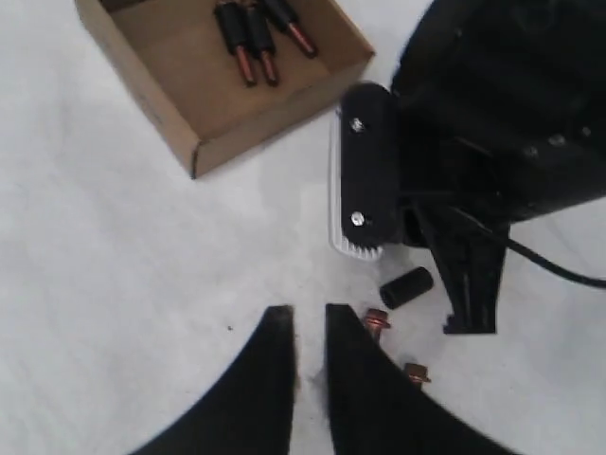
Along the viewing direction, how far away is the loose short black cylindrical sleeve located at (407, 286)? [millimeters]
324 mm, roughly.
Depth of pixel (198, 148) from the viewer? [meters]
Around 0.289 m.
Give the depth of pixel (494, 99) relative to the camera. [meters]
Maybe 0.153 m.
